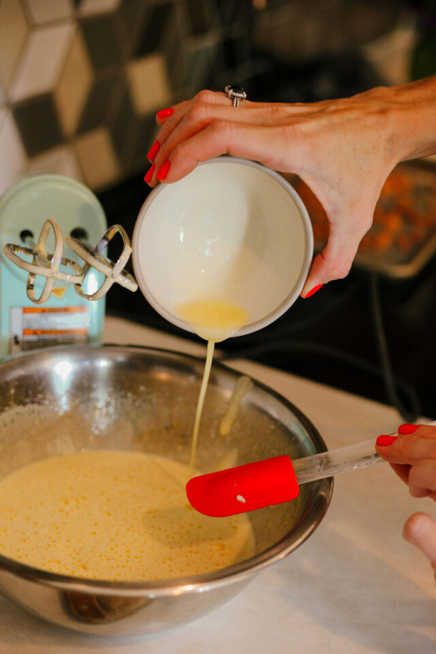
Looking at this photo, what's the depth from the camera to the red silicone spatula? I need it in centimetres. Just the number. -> 70.4
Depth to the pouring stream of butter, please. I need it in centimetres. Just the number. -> 73.7
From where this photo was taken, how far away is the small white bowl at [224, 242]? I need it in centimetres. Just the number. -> 72.8
